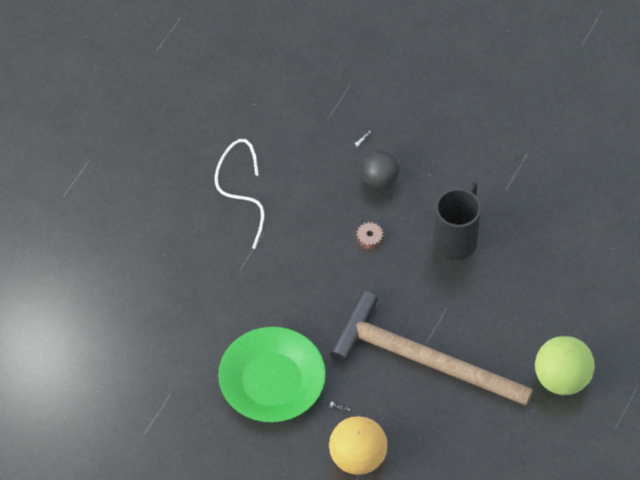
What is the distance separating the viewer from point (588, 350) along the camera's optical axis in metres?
3.111

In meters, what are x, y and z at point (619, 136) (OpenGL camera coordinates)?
(0.459, 0.159, -3.371)

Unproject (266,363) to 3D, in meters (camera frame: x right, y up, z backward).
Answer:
(-0.077, -0.178, -3.170)

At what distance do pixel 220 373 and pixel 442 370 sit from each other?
1.042 feet

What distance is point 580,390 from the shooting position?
10.241 feet

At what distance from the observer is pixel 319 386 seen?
3.133 meters

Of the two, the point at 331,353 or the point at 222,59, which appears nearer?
the point at 331,353

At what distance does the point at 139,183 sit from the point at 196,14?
1.071 ft

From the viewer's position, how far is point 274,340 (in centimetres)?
318.0

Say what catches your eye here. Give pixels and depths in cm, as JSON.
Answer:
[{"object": "mug", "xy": [457, 223], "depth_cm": 328.8}]

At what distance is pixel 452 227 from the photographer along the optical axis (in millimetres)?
3181

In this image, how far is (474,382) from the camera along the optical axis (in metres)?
3.139

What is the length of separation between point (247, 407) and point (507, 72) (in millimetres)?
708

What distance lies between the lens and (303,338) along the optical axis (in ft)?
10.406

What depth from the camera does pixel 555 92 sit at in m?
3.413

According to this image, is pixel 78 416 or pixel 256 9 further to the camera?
pixel 256 9

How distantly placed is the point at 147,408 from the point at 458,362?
44.9 centimetres
